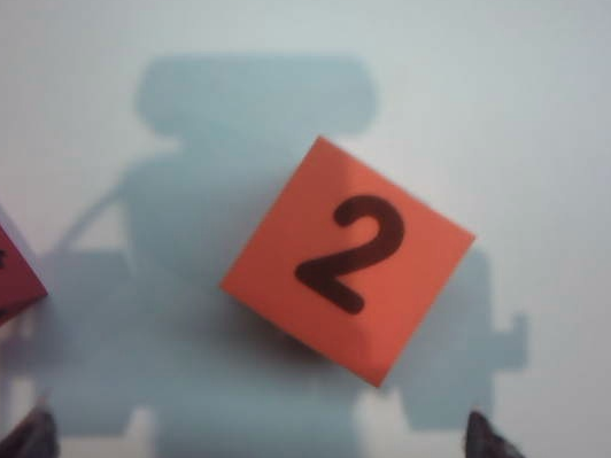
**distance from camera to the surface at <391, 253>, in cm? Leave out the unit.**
13.9

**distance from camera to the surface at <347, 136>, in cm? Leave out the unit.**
19.1

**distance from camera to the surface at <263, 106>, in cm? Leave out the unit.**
19.0

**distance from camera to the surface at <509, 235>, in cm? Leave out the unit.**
19.1

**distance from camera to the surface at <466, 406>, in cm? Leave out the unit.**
19.0

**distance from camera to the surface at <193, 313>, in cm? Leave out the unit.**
18.8

